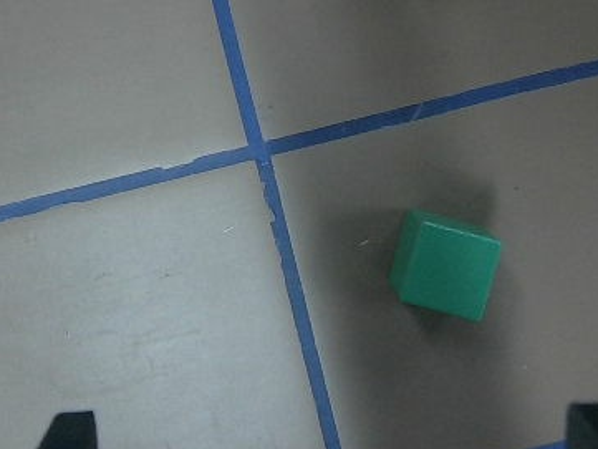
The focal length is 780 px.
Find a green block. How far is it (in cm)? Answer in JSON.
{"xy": [444, 269], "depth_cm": 44.6}
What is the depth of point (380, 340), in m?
0.508
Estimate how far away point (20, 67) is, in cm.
48.6
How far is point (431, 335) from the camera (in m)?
0.508
